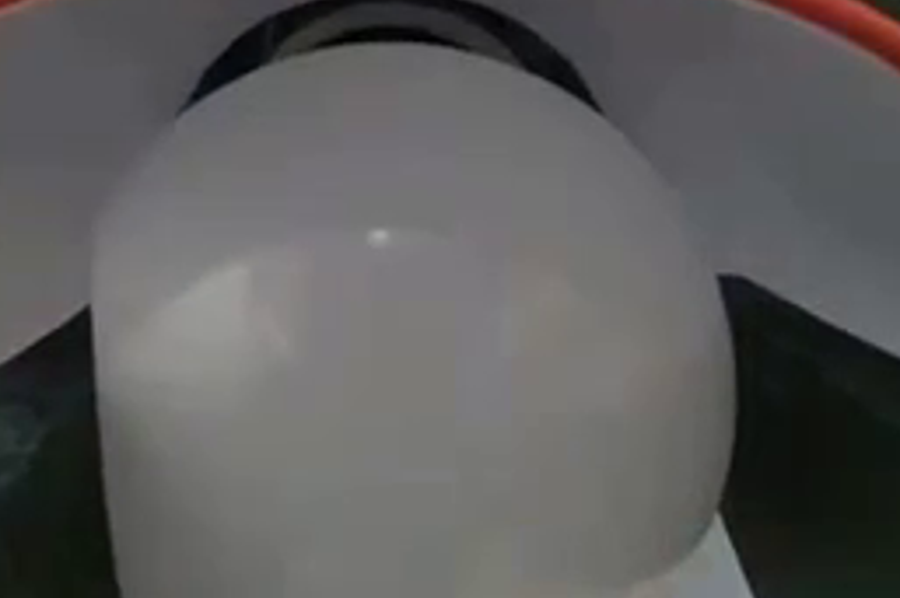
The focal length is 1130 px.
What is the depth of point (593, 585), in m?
0.082
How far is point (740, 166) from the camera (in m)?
0.105
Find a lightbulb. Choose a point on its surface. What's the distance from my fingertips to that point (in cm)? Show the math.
Where the fingertips would meet: at (452, 338), depth ≈ 10.9 cm
Lightbulb: at (418, 344), depth ≈ 7.9 cm
Ahead = object depth - fingertip depth = 7.9 - 10.9 = -3.0 cm
Right of the fingertips ≈ -0.5 cm
Down from the fingertips ≈ -0.5 cm
Total distance = √(ahead² + right² + down²) = √((-3.0)² + (-0.5)² + (-0.5)²) = 3.1 cm
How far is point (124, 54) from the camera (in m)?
0.097
